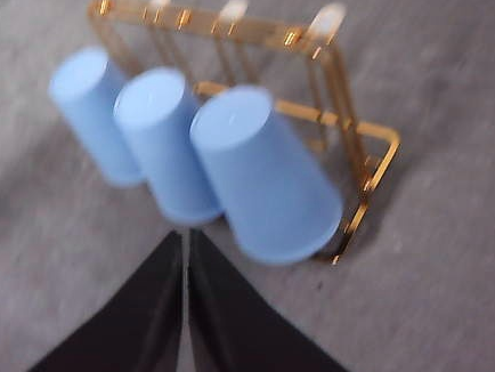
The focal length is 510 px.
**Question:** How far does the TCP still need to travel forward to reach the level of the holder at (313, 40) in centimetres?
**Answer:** To be level with the holder at (313, 40), the gripper must still advance 20.1 centimeters.

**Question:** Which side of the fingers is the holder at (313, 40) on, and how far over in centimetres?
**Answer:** The left-right offset of the holder at (313, 40) with respect to the end effector is 7.7 centimeters right.

